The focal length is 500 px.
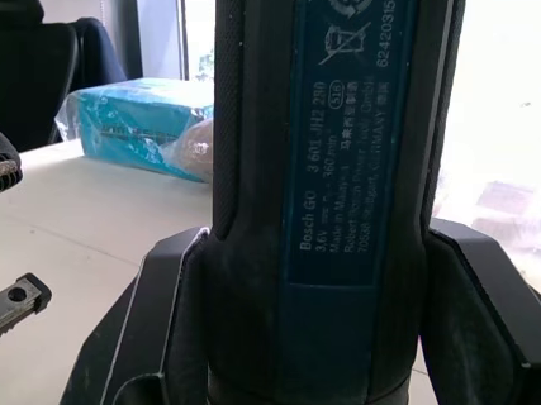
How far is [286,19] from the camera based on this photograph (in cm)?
6.3

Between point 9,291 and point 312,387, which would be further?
point 9,291

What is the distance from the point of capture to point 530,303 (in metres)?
0.065

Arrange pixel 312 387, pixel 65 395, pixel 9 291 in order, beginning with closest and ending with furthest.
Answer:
pixel 65 395 < pixel 312 387 < pixel 9 291

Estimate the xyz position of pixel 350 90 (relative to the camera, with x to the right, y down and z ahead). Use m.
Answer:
(0.010, -0.014, 0.065)

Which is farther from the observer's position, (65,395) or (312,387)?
(312,387)

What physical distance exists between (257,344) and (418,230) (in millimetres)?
30

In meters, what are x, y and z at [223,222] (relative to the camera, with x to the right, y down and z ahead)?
(-0.007, 0.003, 0.076)

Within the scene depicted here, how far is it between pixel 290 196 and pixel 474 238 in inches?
1.20

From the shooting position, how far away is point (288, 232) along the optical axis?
70 mm

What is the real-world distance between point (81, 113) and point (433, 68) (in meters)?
0.714

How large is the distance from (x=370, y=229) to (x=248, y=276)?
0.062 feet

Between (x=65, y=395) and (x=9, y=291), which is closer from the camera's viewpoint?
(x=65, y=395)

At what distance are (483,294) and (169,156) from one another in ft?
1.858

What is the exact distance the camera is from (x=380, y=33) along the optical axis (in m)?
0.063

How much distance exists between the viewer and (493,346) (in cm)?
6.1

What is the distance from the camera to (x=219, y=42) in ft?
0.232

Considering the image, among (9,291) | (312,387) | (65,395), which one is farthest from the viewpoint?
(9,291)

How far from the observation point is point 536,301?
2.58 inches

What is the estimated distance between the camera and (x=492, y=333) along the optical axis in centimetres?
6.2

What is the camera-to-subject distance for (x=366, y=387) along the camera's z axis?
0.258ft

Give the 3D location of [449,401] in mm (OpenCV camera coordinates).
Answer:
(26, 29, 73)
